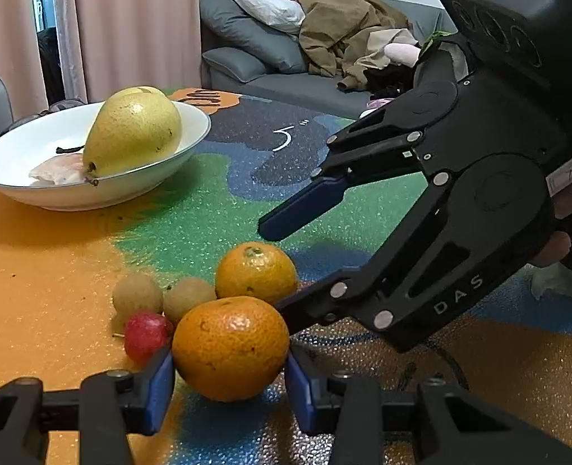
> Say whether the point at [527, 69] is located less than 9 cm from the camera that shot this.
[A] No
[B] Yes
A
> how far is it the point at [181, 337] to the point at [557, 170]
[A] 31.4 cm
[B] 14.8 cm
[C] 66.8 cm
B
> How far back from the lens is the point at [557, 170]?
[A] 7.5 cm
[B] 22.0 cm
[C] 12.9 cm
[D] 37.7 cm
C
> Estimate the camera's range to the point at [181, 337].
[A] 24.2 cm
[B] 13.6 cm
B
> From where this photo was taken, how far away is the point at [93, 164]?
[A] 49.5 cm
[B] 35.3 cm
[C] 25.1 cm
C
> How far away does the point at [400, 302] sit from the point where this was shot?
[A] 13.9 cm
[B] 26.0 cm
A
